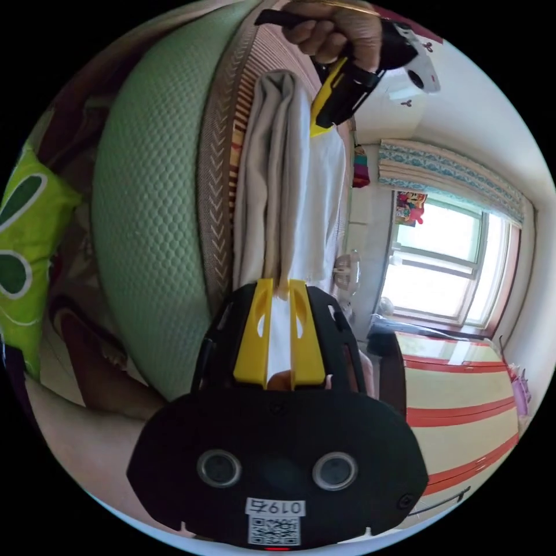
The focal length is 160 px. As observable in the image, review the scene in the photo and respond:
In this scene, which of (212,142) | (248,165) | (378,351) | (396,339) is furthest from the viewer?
(378,351)

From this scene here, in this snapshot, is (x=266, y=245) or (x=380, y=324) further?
(x=380, y=324)

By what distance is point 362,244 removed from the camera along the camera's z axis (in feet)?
7.355

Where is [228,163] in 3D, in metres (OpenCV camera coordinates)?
(-0.066, -0.148, 0.167)

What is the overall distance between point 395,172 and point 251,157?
2462 mm

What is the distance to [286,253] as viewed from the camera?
226mm

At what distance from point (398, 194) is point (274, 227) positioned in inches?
105.97

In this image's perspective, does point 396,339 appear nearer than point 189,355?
No

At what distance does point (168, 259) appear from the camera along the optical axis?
14.7 cm

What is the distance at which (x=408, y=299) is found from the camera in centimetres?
249.3

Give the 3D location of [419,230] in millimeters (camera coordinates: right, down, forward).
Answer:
(2297, -849, 2042)

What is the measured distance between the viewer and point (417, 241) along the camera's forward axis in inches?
83.60

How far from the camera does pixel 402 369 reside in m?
1.327

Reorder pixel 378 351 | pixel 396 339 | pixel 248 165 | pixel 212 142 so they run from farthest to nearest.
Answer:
pixel 378 351 → pixel 396 339 → pixel 248 165 → pixel 212 142

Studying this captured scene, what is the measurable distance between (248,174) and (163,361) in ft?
0.876

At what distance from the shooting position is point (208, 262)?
177 mm

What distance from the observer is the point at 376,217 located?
6.719 ft

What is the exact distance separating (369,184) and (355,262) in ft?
5.110

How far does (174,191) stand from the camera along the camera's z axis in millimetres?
130

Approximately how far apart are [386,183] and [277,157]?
97.71 inches

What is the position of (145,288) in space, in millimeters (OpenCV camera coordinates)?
(-142, 7, 136)

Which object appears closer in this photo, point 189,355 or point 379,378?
point 189,355

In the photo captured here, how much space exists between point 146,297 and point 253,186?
18.1cm
